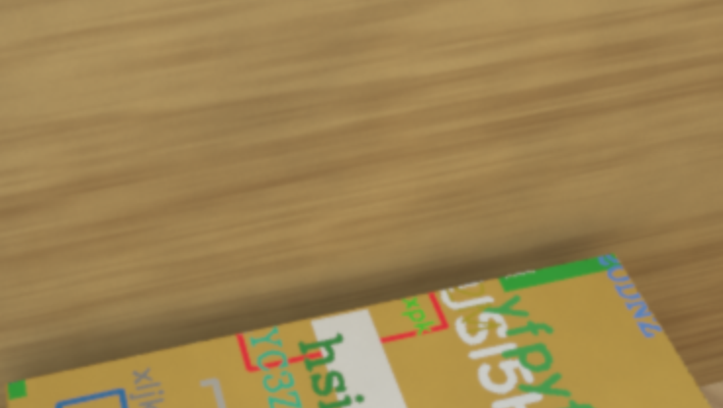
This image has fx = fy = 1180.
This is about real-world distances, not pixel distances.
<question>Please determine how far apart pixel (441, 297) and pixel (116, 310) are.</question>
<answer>0.091 meters.</answer>
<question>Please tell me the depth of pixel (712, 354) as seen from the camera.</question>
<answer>0.434 meters.</answer>
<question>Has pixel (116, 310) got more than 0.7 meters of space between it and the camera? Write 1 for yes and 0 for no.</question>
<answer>0</answer>
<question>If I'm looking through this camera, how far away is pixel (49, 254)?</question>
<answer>0.298 meters.</answer>
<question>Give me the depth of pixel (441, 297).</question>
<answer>0.340 meters.</answer>
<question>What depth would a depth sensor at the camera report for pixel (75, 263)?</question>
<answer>0.304 meters.</answer>
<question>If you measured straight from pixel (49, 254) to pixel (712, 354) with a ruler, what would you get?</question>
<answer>0.247 meters.</answer>
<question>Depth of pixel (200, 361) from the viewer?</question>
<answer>0.321 meters.</answer>
